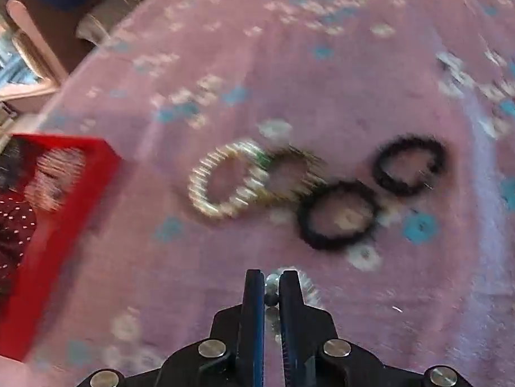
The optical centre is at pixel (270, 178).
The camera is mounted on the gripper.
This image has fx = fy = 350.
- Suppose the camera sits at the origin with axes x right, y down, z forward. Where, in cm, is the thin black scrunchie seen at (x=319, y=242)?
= (3.5, 3.4, 22.3)
